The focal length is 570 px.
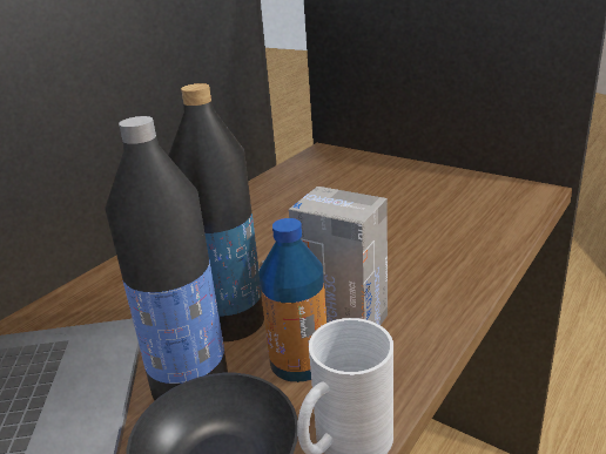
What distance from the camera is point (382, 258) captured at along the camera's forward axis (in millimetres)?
680

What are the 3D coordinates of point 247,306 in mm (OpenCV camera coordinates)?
(-69, 98, 700)

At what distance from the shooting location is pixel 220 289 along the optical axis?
675mm

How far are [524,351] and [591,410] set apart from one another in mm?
417

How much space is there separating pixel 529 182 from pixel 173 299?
0.758 metres

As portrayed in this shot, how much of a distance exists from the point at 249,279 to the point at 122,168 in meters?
0.235

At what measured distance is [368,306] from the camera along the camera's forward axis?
2.193 ft

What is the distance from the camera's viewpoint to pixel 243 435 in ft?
1.893

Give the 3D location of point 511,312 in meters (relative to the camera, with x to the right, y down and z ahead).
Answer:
(0.440, 0.181, 1.209)

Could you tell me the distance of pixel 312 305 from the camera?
0.602 metres

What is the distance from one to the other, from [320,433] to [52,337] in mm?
383

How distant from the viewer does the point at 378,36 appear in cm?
111.2

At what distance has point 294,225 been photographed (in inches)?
22.98

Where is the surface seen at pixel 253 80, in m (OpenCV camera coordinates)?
(-0.117, -0.342, 1.308)

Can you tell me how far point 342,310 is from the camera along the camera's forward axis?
0.678 meters

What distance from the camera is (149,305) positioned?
0.551 meters
